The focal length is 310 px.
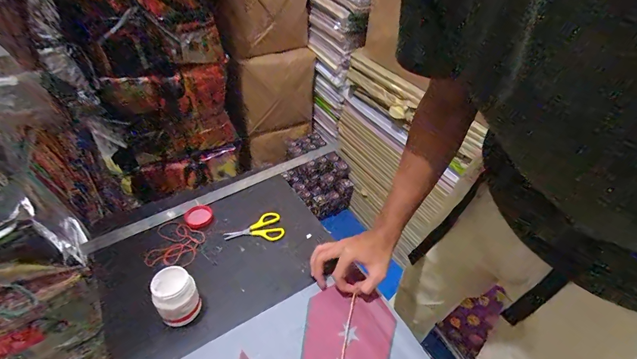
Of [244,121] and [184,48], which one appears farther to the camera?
[244,121]

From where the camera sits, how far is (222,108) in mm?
1247

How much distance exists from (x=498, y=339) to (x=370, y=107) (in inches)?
36.70

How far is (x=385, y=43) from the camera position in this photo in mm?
1097

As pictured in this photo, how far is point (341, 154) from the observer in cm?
151.9

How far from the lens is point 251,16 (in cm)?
119.3

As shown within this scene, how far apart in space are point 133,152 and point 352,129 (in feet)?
2.973

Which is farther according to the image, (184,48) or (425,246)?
(184,48)

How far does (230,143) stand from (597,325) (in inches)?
49.84

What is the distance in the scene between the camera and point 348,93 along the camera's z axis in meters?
1.363

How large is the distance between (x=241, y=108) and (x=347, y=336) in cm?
108.5

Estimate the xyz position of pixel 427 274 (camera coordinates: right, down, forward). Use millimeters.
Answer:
(229, 199, 654)

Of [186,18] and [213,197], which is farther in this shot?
[186,18]

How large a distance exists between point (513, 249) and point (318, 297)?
12.29 inches

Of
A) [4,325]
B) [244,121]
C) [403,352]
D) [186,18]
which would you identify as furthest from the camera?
[244,121]

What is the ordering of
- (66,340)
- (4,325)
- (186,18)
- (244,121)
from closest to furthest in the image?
(4,325) → (66,340) → (186,18) → (244,121)

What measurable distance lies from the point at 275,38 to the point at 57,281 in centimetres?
114.8

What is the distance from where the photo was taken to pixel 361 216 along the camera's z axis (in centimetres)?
150.3

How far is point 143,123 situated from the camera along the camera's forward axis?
1.087m

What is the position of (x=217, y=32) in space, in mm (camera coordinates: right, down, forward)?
(-347, -504, 1062)

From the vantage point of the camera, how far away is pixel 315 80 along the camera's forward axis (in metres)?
1.549

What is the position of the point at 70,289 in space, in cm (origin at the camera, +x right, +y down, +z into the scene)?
(-44.6, 19.7, 55.7)

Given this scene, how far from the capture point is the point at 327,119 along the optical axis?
5.488 ft
